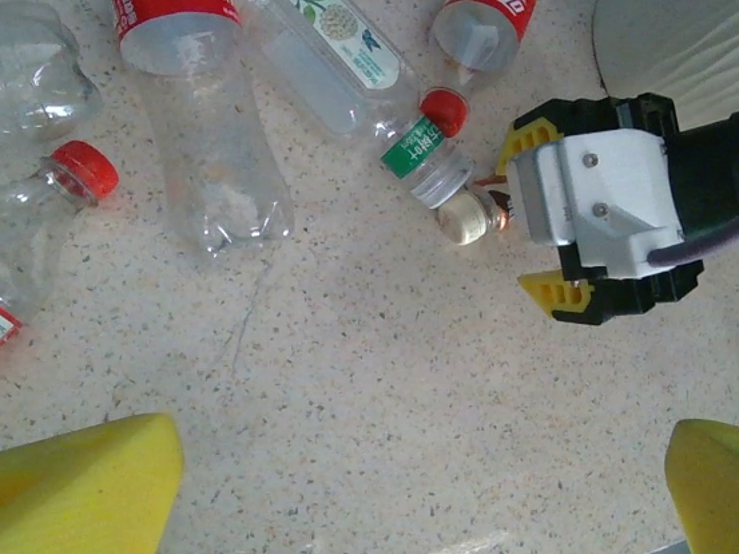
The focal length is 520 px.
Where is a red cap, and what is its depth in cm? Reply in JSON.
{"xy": [444, 111], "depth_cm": 33.2}
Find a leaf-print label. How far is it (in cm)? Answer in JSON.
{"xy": [342, 31], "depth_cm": 29.2}
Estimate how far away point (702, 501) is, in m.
0.08
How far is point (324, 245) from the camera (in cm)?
32.4
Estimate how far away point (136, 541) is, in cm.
8.1
